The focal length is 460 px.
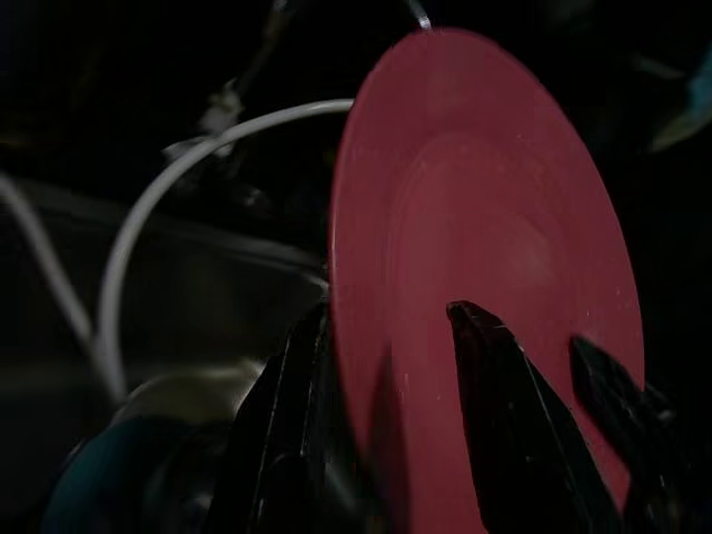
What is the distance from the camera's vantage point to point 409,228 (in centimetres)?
14.9

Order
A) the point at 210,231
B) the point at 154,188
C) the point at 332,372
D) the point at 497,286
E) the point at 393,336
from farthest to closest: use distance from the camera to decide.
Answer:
1. the point at 210,231
2. the point at 154,188
3. the point at 497,286
4. the point at 393,336
5. the point at 332,372

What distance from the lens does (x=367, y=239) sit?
0.395 feet

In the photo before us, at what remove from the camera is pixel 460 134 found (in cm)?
17.7

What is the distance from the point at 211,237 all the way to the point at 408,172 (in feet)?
1.333

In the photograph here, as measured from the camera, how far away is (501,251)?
19.5 cm

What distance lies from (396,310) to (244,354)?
1.794 ft

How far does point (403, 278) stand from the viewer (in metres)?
0.138

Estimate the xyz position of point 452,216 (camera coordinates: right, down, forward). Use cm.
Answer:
(3.6, -1.8, 17.2)

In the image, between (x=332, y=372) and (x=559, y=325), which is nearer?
(x=332, y=372)

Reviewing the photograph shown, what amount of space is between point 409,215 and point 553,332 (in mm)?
103

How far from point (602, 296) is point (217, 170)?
14.33 inches

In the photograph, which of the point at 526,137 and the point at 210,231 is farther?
the point at 210,231

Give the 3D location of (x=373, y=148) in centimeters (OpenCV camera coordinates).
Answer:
(0.4, -3.4, 13.2)

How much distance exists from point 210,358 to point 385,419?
0.531 m

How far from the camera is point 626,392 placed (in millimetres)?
199

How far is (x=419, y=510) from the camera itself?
0.107 metres

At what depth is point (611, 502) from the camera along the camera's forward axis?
0.064 meters

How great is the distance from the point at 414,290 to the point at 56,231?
360 millimetres

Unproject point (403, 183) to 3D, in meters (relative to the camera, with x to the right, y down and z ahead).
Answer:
(0.015, -0.027, 0.149)

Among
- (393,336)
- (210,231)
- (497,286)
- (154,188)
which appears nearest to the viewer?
(393,336)

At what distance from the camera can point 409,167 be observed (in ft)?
0.501

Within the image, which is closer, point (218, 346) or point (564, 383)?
point (564, 383)
